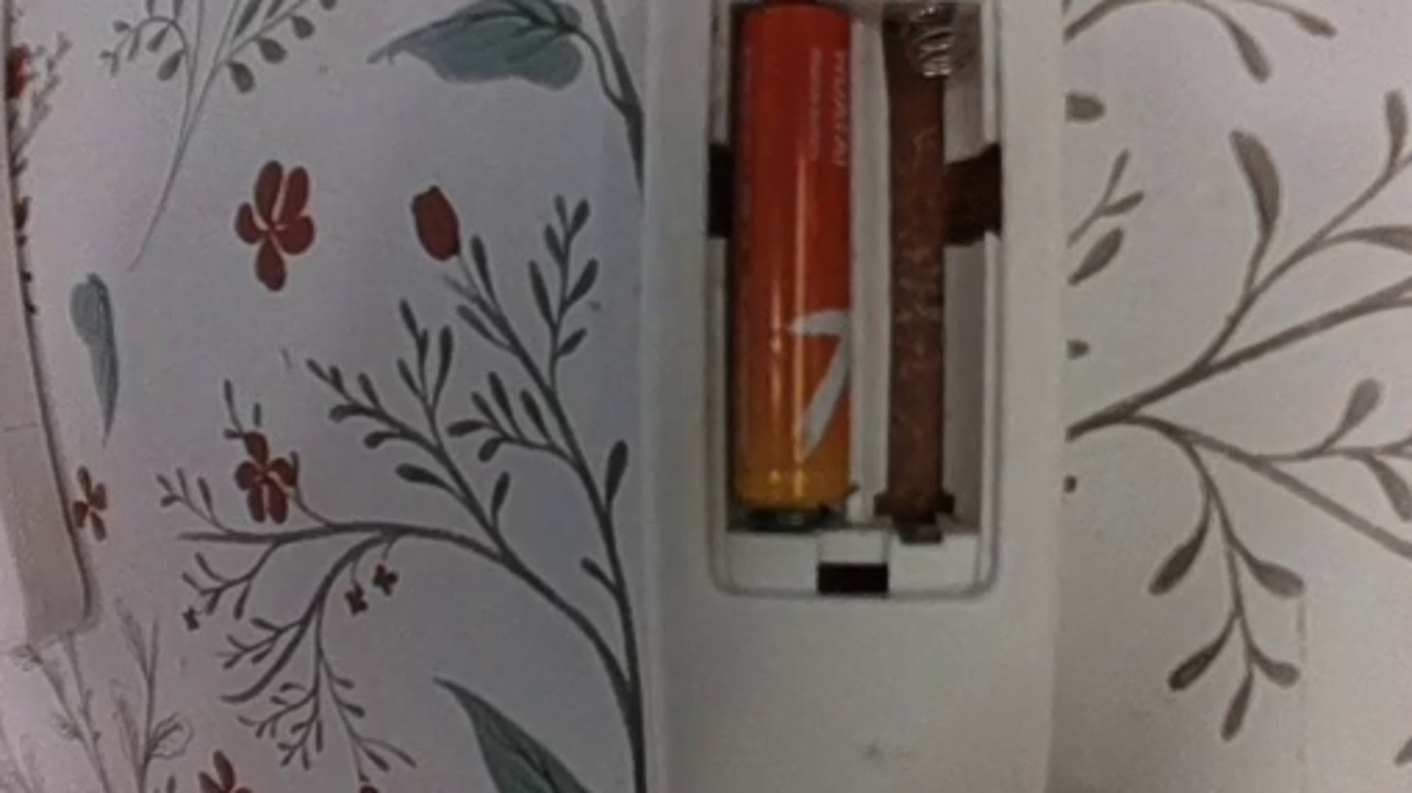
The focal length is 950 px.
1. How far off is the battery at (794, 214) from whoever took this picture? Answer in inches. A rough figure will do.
3
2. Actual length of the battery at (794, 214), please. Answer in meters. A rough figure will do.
0.04
